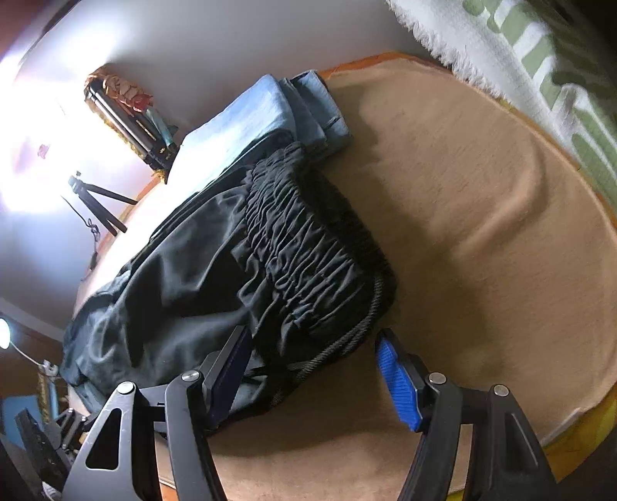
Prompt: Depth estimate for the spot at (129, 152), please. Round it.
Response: The camera is 16 inches from the spot at (129, 152).

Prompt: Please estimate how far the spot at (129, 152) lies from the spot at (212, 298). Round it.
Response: Somewhere around 21 inches.

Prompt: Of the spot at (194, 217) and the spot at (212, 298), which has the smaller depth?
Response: Closer: the spot at (212, 298)

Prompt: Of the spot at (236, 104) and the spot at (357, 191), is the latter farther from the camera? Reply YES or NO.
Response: NO

